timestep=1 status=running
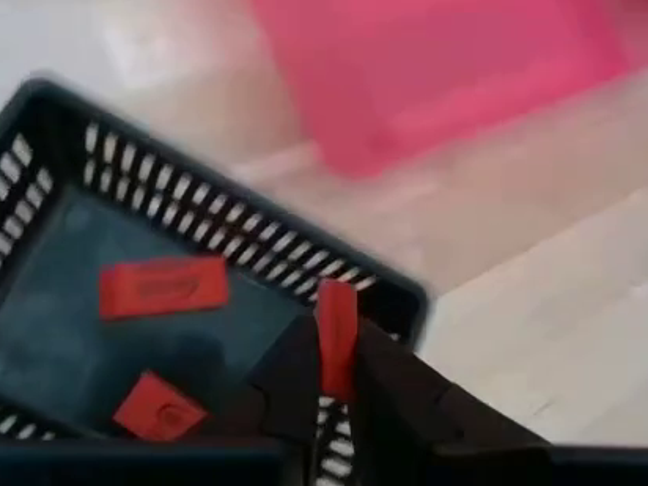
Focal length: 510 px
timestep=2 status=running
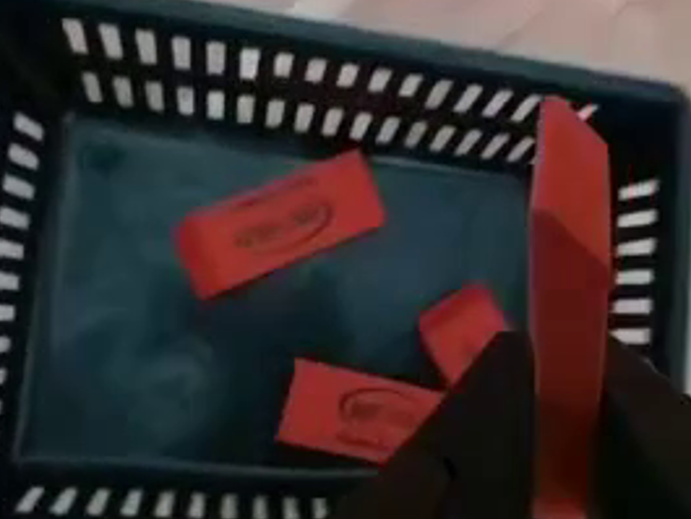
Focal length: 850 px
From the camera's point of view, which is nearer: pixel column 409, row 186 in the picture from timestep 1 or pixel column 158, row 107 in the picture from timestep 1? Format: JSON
{"result": "pixel column 158, row 107 in the picture from timestep 1"}

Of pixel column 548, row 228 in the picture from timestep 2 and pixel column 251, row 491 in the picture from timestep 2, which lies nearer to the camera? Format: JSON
{"result": "pixel column 548, row 228 in the picture from timestep 2"}

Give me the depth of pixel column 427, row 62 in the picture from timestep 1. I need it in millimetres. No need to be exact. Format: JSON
{"result_mm": 286}

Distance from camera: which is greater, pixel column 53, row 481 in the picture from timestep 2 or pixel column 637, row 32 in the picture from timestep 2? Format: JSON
{"result": "pixel column 637, row 32 in the picture from timestep 2"}

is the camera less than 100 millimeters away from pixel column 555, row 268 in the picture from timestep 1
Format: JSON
{"result": false}

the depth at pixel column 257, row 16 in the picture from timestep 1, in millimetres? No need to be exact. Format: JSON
{"result_mm": 252}

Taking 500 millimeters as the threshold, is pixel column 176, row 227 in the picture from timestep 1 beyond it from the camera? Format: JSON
{"result": false}

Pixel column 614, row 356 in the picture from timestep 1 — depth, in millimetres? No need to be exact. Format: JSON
{"result_mm": 293}

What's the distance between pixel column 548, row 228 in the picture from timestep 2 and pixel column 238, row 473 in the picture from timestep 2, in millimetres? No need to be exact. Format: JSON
{"result_mm": 145}

